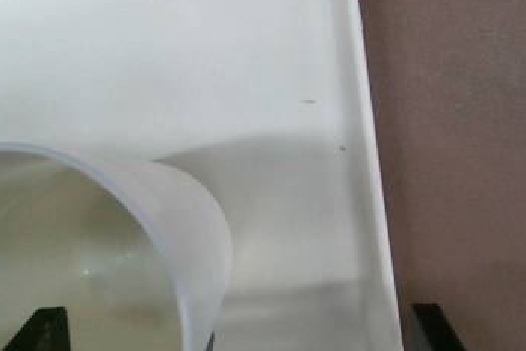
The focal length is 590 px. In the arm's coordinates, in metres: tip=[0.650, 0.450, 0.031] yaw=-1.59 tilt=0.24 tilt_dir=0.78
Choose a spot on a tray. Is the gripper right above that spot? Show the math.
Tray: pixel (171, 20)
Where the gripper would land: (259, 287)
Offset right in the image ≈ -0.029 m
Offset up in the image ≈ 0.089 m
Image right, in the arm's axes = (cos(yaw), sin(yaw)) = (cos(-1.59), sin(-1.59)) = (-0.019, -1.000)
Image up, in the arm's axes = (-sin(yaw), cos(yaw)) = (1.000, -0.019)
Move = offset right × image right + offset up × image up = -0.029 × (-0.019, -1.000) + 0.089 × (1.000, -0.019) = (0.090, 0.027) m
Target = tip + move = (0.650, 0.450) + (0.090, 0.027) = (0.740, 0.477) m
Length of the move = √(0.090² + 0.027²) = 0.094 m
Lined up (within 0.02 m)? 0.094 ≥ 0.02, so no
